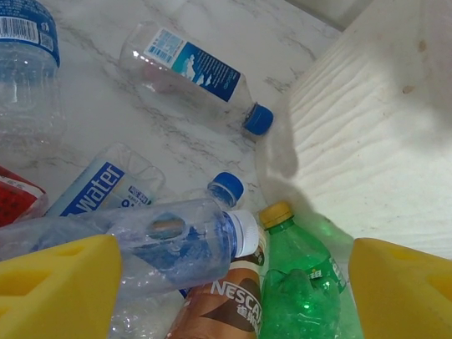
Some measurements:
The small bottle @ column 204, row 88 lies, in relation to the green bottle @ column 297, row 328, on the left side of it in the image.
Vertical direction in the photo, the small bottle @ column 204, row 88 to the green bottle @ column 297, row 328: down.
